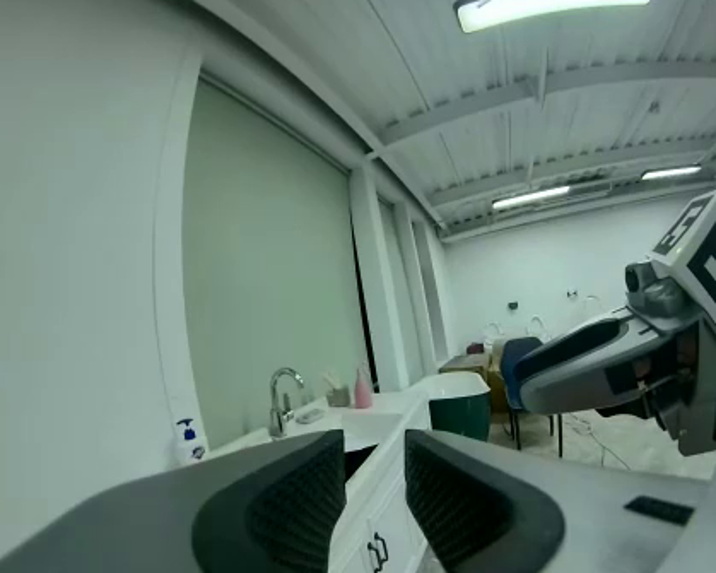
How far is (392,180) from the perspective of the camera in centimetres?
297.3

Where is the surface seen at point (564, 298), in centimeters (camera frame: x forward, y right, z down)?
(392.1, 376.1, 16.2)

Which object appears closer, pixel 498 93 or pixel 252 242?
pixel 252 242

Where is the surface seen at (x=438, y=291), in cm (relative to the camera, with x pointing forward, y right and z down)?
(370.7, 118.2, 6.8)

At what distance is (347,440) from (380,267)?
146.8 centimetres

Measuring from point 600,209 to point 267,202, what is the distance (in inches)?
223.24

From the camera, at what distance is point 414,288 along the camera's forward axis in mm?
3098

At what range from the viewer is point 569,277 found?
391.0 cm

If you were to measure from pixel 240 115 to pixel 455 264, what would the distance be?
438.4cm

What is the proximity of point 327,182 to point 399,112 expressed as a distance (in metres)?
0.99

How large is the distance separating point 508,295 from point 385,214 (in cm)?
296.7

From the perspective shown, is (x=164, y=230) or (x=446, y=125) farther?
(x=446, y=125)

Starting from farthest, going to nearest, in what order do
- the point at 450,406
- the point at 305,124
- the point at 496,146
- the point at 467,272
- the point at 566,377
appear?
the point at 467,272 → the point at 496,146 → the point at 305,124 → the point at 450,406 → the point at 566,377

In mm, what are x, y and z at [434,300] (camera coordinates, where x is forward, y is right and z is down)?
(3655, 1116, 192)

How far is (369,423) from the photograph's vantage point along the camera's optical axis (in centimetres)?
101.6

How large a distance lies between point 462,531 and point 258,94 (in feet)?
6.41

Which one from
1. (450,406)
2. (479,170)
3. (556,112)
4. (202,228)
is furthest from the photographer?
(479,170)

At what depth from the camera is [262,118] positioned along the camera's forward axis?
151.0cm

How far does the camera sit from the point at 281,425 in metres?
0.87

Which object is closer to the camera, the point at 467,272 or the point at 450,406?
the point at 450,406

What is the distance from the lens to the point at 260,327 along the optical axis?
116.6 centimetres

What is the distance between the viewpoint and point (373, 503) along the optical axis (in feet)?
1.85

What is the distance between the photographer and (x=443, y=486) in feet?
0.24
